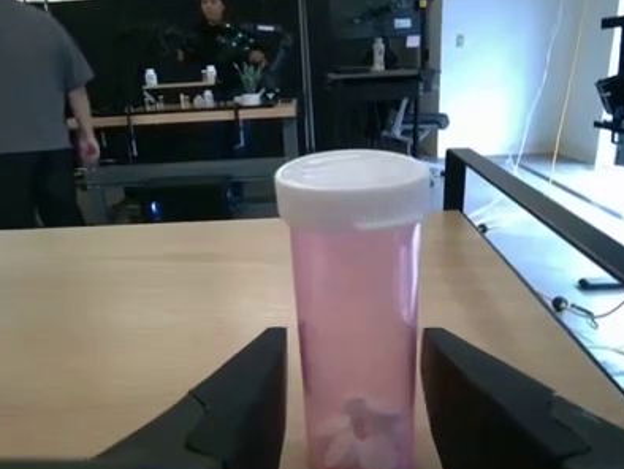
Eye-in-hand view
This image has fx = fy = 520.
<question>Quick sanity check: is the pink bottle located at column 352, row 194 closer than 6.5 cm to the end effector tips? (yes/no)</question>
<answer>Yes</answer>
